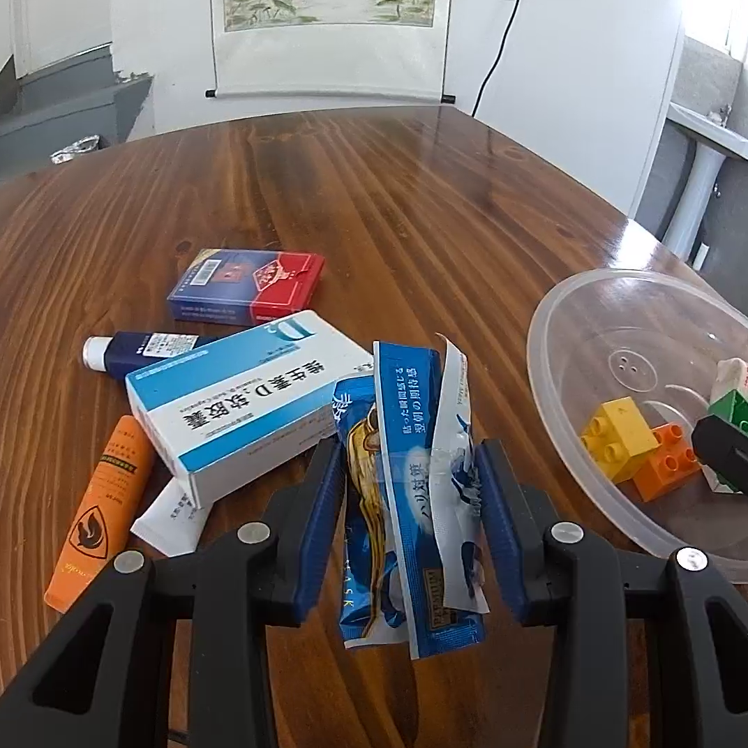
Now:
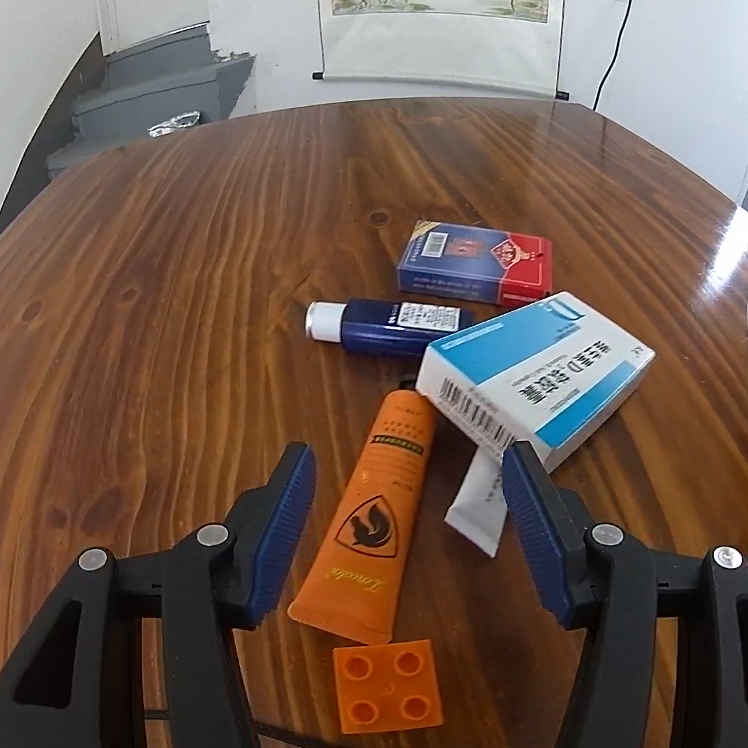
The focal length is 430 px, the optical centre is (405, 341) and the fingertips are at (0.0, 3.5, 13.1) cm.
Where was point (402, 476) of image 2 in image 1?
[114, 490]
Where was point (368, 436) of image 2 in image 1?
[101, 455]
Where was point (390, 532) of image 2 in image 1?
[102, 537]
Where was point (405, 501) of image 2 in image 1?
[115, 511]
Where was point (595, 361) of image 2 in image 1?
[295, 383]
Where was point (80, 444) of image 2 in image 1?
out of view
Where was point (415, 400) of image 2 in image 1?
[132, 424]
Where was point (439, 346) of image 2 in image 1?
[134, 376]
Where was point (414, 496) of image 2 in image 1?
[124, 507]
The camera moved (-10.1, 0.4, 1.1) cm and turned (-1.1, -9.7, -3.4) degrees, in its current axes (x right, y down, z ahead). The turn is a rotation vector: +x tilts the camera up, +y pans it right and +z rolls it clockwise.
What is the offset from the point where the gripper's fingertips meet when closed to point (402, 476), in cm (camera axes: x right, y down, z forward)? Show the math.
Match in image 1: (114, 490)
Lens distortion: too large to triangulate
Estimated depth ~ 15.6 cm
Right of the camera ~ -0.1 cm
Down from the camera ~ 5.1 cm
Offset = (right, down, depth) - fingertips = (-0.1, 5.1, 15.6) - (0.0, 3.5, 13.1) = (-0.1, 1.6, 2.5) cm
Between the fingers? no
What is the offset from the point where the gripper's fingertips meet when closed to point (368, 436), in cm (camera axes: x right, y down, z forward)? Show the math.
Match in image 1: (101, 455)
Lens distortion: too large to triangulate
Estimated depth ~ 17.3 cm
Right of the camera = (x - centre x) * depth / focal length = (368 - 405) * 17.3 / 430 = -1.5 cm
Down from the camera = (y - centre y) * depth / focal length = (436 - 341) * 17.3 / 430 = 3.8 cm
Offset = (right, down, depth) - fingertips = (-1.5, 3.8, 17.3) - (0.0, 3.5, 13.1) = (-1.5, 0.3, 4.2) cm
Between the fingers? no
